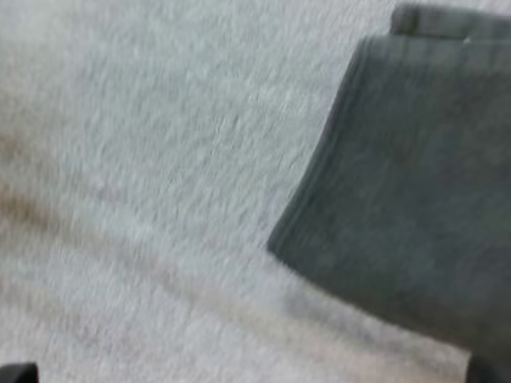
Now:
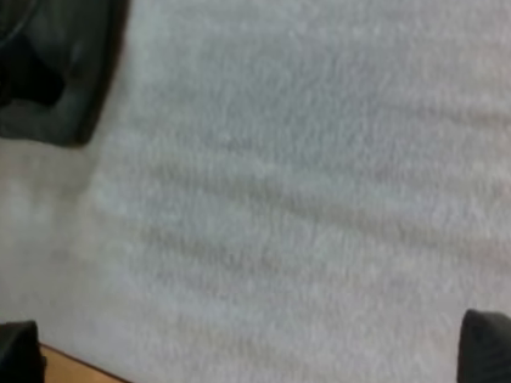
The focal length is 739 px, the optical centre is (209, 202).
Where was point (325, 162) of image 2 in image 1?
[210, 237]
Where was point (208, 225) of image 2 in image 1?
[63, 283]
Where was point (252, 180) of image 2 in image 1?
[122, 240]
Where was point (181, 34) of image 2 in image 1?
[57, 44]
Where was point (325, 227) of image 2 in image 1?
[201, 315]
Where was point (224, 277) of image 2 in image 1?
[74, 351]
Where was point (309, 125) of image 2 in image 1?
[197, 189]
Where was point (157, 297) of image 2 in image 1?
out of view
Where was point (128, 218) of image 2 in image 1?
out of view
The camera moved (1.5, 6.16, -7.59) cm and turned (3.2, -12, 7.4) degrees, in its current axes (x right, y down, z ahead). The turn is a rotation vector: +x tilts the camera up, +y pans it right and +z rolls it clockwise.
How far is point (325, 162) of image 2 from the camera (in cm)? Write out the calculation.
In image 1: (210, 237)
Lens distortion: small
Corrected for the turn = (210, 237) rotated by (-3.2, 12, -7.4) degrees = (374, 269)
Parallax in y = 269 - 162 = 107 px
Pixels from centre = 269 - 202 = 67 px
Depth = (focal length · move down - pixels from centre · move ahead) / parallax = (739 · 6.16 - 67 · (-7.59)) / 107 = (4552.24 - (-508.53)) / 107 = 5060.77 / 107 = 47.3 cm
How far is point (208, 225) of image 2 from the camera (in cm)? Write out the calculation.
In image 1: (63, 283)
Lens distortion: small
Corrected for the turn = (63, 283) rotated by (-3.2, 12, -7.4) degrees = (233, 331)
Parallax in y = 331 - 225 = 106 px
Pixels from centre = 331 - 202 = 129 px
Depth = (focal length · move down - pixels from centre · move ahead) / parallax = (739 · 6.16 - 129 · (-7.59)) / 106 = (4552.24 - (-979.11)) / 106 = 5531.35 / 106 = 52.2 cm
